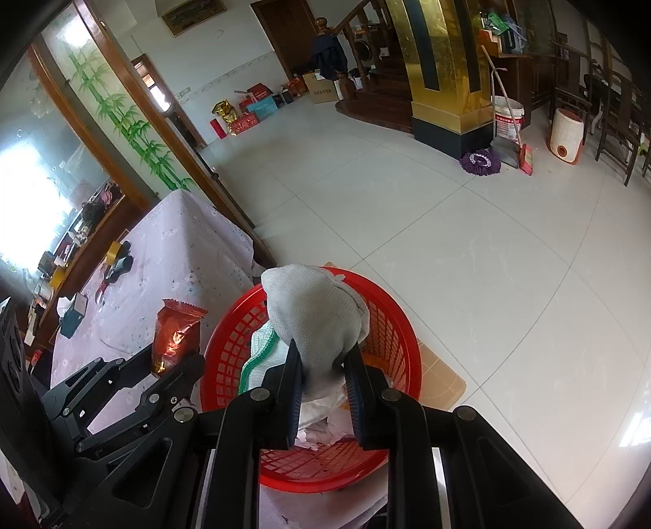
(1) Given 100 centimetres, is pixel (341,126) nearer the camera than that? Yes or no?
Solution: no
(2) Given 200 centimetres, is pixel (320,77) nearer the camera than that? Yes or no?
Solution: no
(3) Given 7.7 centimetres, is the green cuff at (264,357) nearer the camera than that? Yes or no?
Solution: no
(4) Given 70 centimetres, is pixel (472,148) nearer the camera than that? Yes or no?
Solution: no
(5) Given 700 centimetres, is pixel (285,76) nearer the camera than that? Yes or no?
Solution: yes
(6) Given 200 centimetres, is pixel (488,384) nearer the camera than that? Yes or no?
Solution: yes
